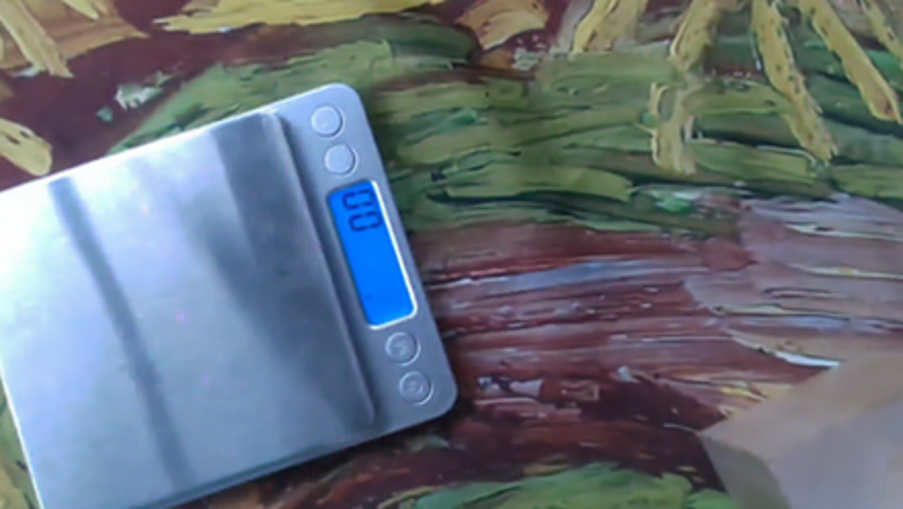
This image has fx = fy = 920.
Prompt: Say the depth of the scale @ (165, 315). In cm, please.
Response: 27.2 centimetres.

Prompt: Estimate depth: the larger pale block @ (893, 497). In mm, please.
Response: 213 millimetres.

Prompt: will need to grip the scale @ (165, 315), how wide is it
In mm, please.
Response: 125 millimetres.

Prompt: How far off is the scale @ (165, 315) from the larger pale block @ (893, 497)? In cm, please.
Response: 19.7 centimetres.

